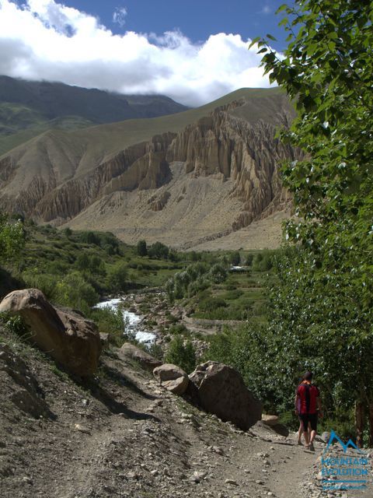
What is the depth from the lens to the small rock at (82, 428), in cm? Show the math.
Edges: (74, 425), (90, 432)
Actual size across the line of sight ≈ 26.6 cm
Size in pixels = √((90 − 74)² + (432 − 425)²) = 17 px
Focal length ≈ 500 px
Distance = focal length × actual size ÷ size in pixels = 500 × 26.6 ÷ 17 = 782.4 cm
